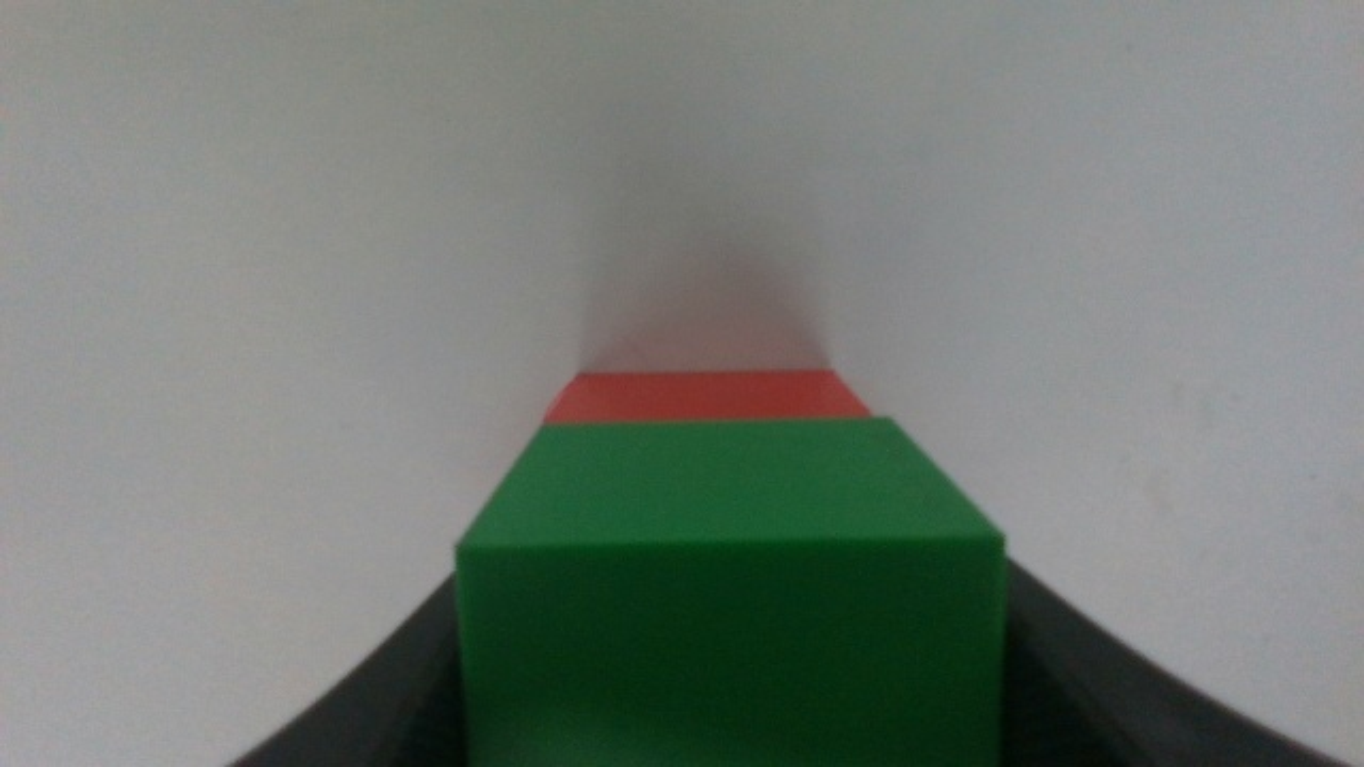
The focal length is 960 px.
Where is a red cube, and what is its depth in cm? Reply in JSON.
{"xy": [710, 399], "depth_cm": 16.3}
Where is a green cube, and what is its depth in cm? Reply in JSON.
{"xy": [732, 608], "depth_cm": 9.0}
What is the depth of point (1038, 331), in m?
0.180
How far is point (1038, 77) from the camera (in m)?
0.172
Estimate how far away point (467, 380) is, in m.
0.177
